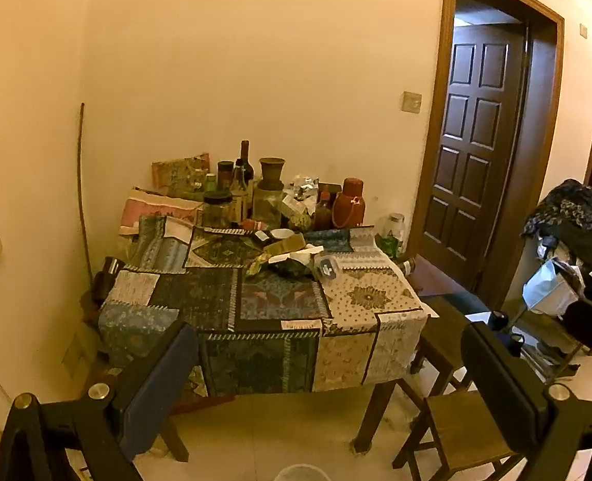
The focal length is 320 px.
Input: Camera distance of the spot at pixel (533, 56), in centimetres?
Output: 125.0 centimetres or so.
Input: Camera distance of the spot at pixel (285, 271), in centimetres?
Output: 82.3 centimetres or so.
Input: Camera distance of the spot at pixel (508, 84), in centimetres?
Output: 148.7 centimetres or so.
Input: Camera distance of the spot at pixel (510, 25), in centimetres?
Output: 132.0 centimetres or so.
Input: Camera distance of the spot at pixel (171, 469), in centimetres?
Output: 87.2 centimetres or so.
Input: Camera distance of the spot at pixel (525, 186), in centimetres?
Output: 151.3 centimetres or so.
